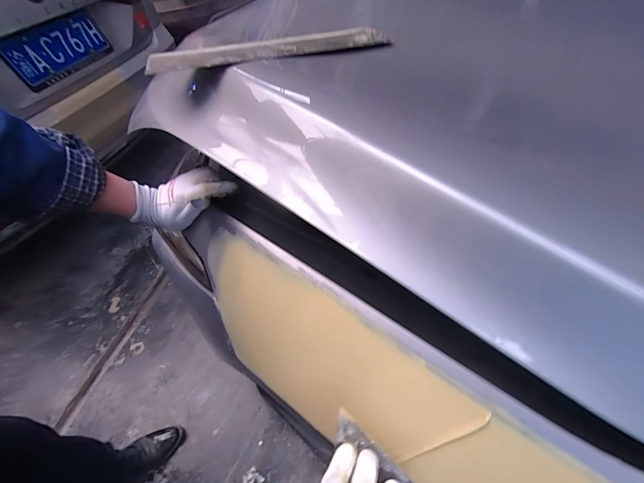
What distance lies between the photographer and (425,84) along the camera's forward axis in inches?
50.85

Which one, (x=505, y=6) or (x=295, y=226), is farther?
(x=505, y=6)

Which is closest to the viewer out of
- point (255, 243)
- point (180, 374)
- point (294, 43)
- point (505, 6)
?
point (255, 243)

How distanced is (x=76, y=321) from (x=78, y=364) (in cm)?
21.0

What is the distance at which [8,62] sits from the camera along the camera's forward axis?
1045mm

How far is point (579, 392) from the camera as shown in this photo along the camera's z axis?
19.1cm

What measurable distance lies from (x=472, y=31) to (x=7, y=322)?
224.0 centimetres

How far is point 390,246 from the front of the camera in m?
0.252

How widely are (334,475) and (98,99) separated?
1573 mm

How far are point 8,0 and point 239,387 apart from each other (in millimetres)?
1497

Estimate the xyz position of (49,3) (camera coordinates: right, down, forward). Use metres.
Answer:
(-0.960, -0.841, 1.064)

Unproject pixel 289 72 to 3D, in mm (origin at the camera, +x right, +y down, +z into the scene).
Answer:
(-48, -249, 443)

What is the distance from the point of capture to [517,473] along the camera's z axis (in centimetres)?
23.5

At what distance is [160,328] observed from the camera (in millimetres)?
1275

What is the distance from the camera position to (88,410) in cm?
109.4

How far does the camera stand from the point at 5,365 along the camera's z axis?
1232 mm

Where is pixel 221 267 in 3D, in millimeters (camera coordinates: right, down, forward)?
(-150, 38, 449)

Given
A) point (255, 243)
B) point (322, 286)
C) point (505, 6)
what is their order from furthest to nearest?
1. point (505, 6)
2. point (255, 243)
3. point (322, 286)

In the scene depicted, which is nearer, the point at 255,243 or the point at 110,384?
the point at 255,243

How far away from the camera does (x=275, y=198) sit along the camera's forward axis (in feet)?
1.002

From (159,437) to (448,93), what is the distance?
172.3 centimetres

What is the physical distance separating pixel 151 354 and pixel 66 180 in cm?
105.8

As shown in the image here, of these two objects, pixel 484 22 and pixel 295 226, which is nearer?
pixel 295 226
